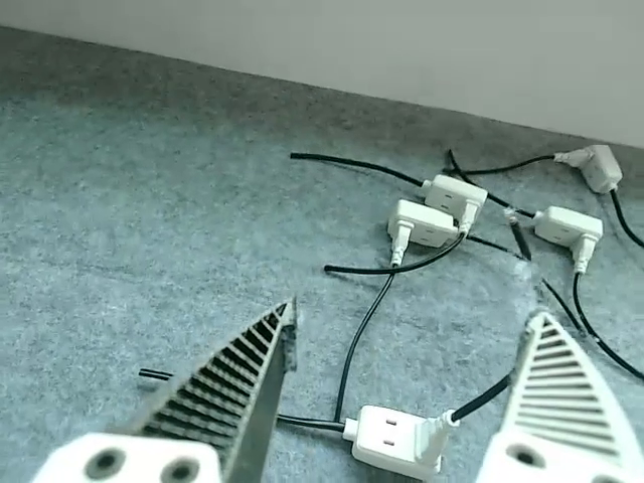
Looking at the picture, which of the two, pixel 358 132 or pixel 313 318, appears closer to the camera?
pixel 313 318

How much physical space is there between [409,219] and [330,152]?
10.7 cm

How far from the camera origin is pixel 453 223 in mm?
388

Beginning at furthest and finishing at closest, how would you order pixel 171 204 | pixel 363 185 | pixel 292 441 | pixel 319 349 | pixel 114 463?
pixel 363 185 → pixel 171 204 → pixel 319 349 → pixel 292 441 → pixel 114 463

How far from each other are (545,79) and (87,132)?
0.464m

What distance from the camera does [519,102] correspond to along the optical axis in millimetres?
520

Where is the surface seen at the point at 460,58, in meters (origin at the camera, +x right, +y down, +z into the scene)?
(0.148, -0.197, 0.491)

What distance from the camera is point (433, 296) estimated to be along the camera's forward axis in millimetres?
339

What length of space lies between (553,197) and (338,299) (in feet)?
0.845

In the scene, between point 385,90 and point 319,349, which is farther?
point 385,90

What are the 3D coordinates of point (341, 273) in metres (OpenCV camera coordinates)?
(0.014, 0.024, 0.342)

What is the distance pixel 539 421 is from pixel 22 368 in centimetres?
27.9

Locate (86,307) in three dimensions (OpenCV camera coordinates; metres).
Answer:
(-0.150, 0.042, 0.290)

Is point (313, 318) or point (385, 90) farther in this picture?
point (385, 90)

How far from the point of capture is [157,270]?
315mm

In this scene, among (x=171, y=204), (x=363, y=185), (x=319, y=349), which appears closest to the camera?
(x=319, y=349)

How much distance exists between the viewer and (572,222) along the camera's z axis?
0.392 m

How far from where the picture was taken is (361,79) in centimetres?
52.1

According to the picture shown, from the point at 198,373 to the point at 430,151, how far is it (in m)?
0.400

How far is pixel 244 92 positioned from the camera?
0.457m

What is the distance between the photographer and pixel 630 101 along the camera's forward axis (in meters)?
0.503

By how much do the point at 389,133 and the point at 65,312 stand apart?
0.325 m

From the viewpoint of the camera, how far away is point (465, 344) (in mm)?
318
